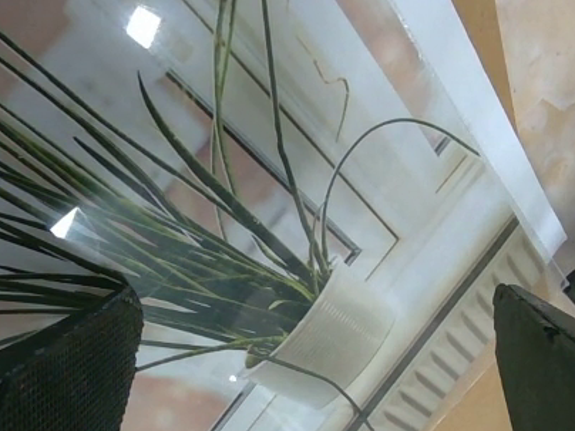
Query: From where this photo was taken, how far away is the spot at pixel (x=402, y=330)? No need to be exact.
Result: 0.22 m
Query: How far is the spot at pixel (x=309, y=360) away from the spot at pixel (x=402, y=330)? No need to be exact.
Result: 0.04 m
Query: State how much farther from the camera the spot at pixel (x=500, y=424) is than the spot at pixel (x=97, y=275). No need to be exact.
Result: 0.17 m
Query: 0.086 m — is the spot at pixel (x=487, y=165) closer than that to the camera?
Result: no
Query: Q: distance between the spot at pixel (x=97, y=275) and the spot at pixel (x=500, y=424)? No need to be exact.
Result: 0.25 m
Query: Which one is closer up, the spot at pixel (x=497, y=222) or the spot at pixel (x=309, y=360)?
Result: the spot at pixel (x=309, y=360)
